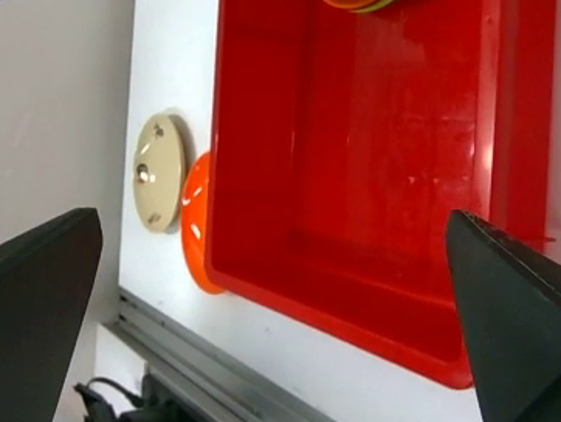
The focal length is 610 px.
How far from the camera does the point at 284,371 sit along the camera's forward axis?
22.48 inches

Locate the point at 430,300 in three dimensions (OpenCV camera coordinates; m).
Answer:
(0.101, 0.059, 0.416)

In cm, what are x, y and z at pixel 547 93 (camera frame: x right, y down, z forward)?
(15.1, -6.6, 33.5)

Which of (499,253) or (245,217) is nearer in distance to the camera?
(499,253)

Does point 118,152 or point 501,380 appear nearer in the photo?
point 501,380

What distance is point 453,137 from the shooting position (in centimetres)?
39.7

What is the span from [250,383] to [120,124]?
50.6 cm

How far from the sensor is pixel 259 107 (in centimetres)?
52.7

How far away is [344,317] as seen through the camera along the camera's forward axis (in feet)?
1.283

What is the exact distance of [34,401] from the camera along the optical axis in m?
0.118

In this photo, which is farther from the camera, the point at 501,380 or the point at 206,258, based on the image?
the point at 206,258

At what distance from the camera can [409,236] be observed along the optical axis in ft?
1.419

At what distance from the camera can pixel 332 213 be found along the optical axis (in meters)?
0.504

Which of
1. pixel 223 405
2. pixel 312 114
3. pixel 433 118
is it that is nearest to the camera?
pixel 433 118

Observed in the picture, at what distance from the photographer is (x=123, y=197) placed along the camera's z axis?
0.916 metres

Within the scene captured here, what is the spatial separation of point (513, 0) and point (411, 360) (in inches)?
7.68

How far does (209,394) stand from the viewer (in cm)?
69.1

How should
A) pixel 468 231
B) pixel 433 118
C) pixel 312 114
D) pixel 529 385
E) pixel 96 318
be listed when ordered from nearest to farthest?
pixel 529 385
pixel 468 231
pixel 433 118
pixel 312 114
pixel 96 318

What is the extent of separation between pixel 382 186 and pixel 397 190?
0.017 meters

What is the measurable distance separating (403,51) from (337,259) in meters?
0.174

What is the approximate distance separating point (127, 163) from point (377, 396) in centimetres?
56.7

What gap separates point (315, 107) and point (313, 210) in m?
0.088

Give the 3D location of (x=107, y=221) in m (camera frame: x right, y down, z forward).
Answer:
(-0.269, 0.014, 0.963)
